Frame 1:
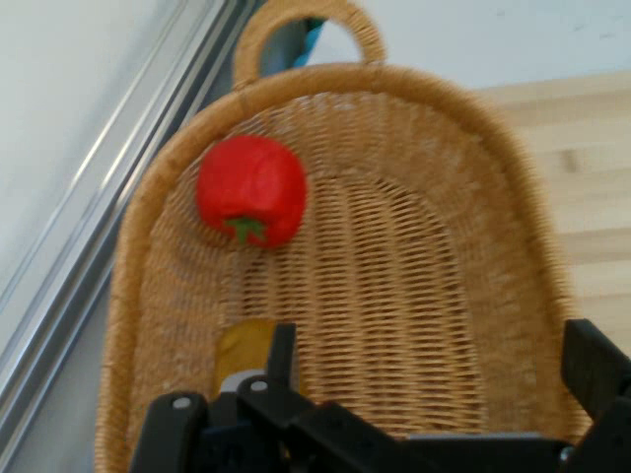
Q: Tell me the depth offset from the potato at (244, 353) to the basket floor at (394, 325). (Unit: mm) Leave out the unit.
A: 52
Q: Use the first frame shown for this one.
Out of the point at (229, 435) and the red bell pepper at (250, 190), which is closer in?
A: point at (229, 435)
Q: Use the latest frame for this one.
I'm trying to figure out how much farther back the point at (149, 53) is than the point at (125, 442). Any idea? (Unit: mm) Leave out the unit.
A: 257
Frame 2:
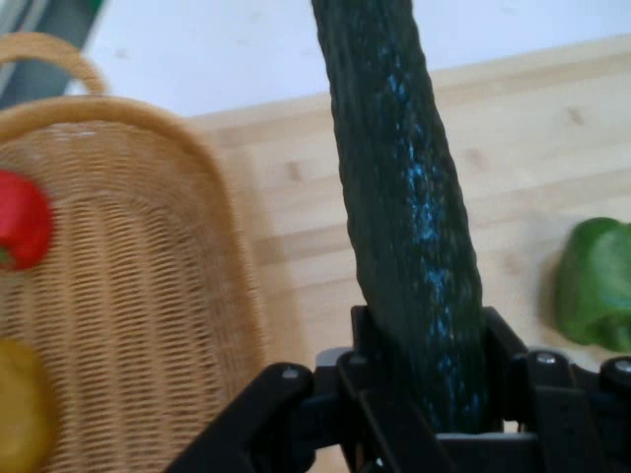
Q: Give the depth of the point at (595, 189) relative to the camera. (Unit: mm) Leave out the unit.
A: 481
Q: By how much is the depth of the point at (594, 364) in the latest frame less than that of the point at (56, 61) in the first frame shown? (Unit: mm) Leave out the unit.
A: 115
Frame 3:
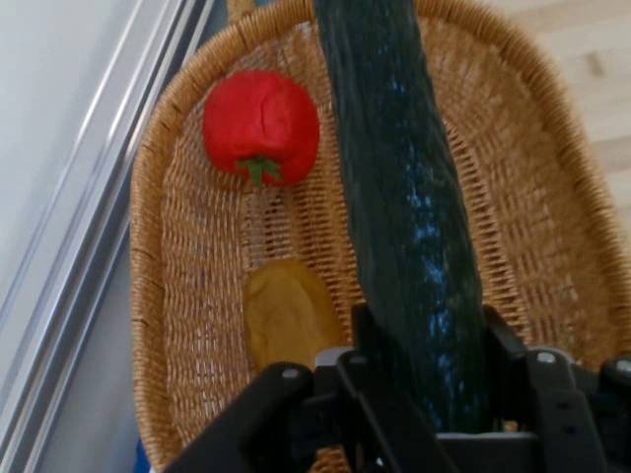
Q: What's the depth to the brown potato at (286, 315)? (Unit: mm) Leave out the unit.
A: 319
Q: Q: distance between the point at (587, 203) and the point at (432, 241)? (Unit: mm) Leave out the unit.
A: 186
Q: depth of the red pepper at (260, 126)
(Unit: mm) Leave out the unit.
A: 362
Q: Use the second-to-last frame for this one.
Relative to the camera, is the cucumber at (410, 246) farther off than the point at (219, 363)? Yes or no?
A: No
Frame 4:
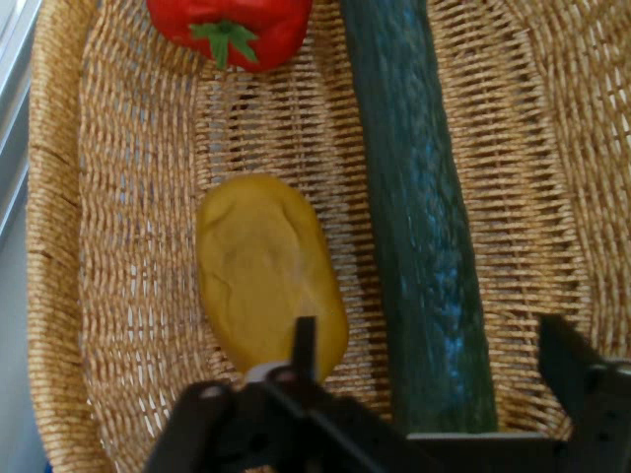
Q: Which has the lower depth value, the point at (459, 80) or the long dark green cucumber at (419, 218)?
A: long dark green cucumber at (419, 218)
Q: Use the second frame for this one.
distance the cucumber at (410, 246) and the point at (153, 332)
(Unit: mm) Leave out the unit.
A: 317
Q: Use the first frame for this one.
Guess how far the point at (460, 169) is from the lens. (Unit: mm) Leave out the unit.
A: 398
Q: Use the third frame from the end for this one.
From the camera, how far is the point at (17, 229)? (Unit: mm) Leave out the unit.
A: 415
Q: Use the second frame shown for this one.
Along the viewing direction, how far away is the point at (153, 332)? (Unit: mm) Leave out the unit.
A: 428
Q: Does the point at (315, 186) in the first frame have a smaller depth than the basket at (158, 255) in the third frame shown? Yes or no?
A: No
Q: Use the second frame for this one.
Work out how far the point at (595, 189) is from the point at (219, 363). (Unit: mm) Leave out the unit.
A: 324
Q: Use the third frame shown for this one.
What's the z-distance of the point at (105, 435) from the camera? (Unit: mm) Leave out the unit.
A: 484
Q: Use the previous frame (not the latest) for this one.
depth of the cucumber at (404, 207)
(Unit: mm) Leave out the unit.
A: 155
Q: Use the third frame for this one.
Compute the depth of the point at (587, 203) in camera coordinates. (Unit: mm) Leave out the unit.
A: 304
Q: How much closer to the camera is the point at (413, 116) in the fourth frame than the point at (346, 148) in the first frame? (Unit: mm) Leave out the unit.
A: 216
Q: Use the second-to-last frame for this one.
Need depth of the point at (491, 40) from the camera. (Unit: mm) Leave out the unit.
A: 354
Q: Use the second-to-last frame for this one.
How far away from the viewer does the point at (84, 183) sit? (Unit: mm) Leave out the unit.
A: 490
